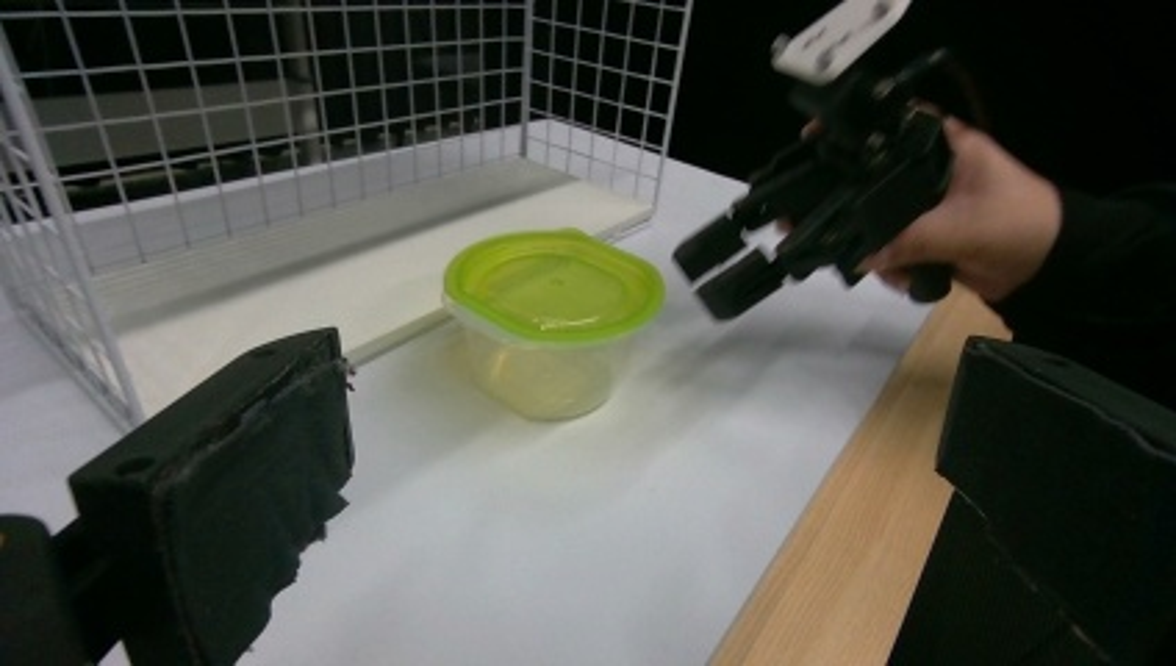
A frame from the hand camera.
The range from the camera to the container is 26.5 cm.
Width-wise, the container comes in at 9.3 cm.
